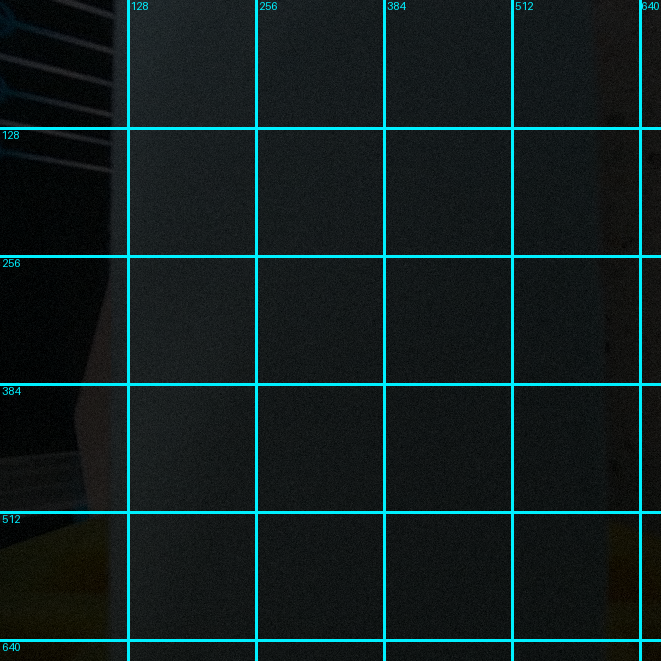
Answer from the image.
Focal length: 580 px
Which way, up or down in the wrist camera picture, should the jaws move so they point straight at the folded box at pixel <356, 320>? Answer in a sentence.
That's a move up.
